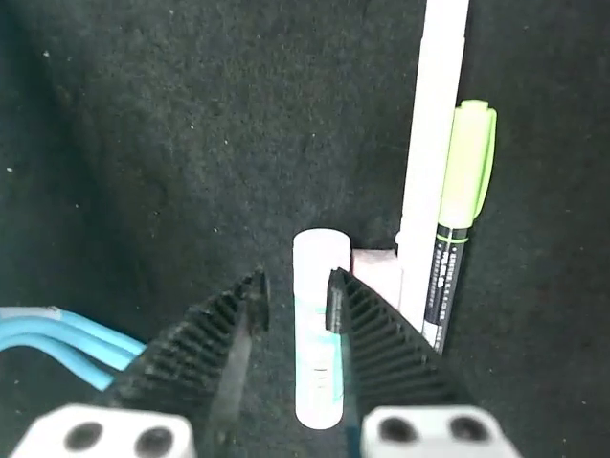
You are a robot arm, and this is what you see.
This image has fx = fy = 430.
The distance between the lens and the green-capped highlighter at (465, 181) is 143 mm.
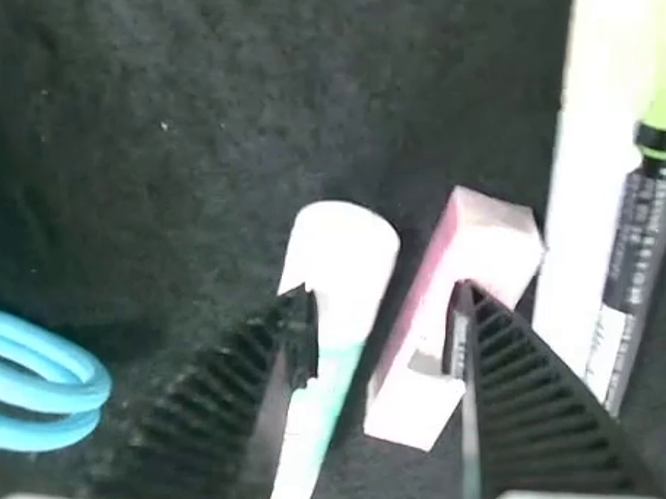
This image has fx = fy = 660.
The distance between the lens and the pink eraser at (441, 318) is 133 mm.
